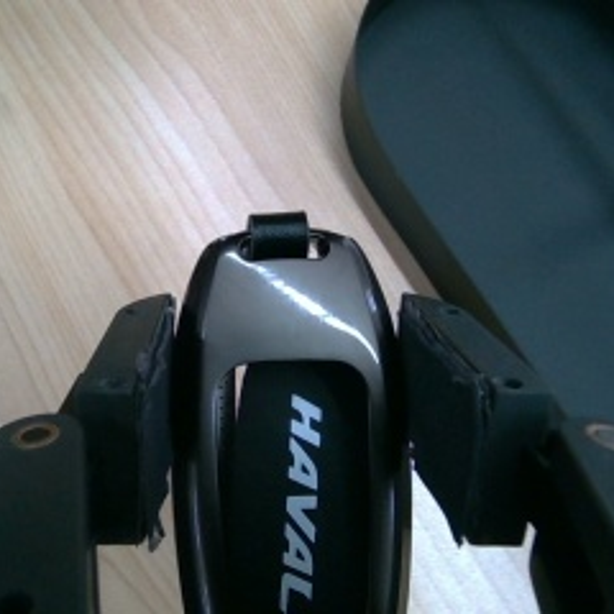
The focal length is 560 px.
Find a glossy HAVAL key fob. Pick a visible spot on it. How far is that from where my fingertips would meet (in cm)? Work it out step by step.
Where the fingertips would meet: pixel (283, 339), depth ≈ 11.2 cm
Glossy HAVAL key fob: pixel (290, 479), depth ≈ 8.6 cm
Ahead = object depth - fingertip depth = 8.6 - 11.2 = -2.6 cm
Right of the fingertips ≈ -0.1 cm
Down from the fingertips ≈ 2.0 cm
Total distance = √(ahead² + right² + down²) = √((-2.6)² + (-0.1)² + 2.0²) = 3.3 cm
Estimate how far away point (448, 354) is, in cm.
8.0
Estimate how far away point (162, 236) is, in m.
0.231
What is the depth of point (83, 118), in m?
0.241
